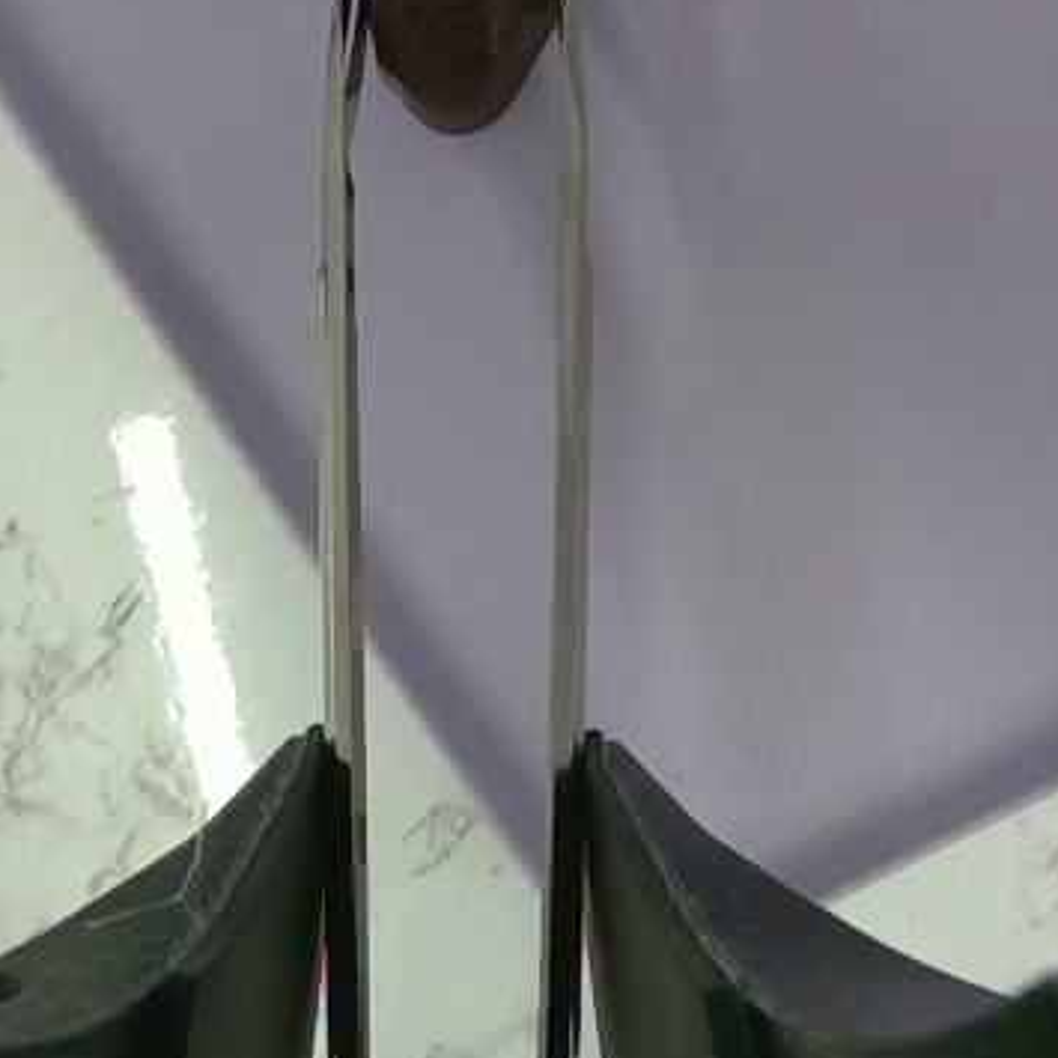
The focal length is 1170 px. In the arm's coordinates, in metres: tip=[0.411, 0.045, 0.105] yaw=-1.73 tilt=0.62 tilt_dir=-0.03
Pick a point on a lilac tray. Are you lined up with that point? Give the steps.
Lilac tray: pixel (1014, 198)
Spot straight below the gripper: (494, 599)
Gap right in the picture ≈ 0.092 m
Gap up in the picture ≈ 0.076 m
Picture right, in the arm's axes = (cos(yaw), sin(yaw)) = (cos(-1.73), sin(-1.73)) = (-0.159, -0.987)
Picture up, in the arm's axes = (-sin(yaw), cos(yaw)) = (0.987, -0.159)
Move = gap right · picture right + gap up · picture up = 0.092 · (-0.159, -0.987) + 0.076 · (0.987, -0.159) = (0.060, -0.103) m
Target = tip + move = (0.411, 0.045) + (0.060, -0.103) = (0.471, -0.058) m
Length of the move = √(0.060² + (-0.103)²) = 0.119 m
Lined up (within 0.02 m)? 0.119 ≥ 0.02, so no
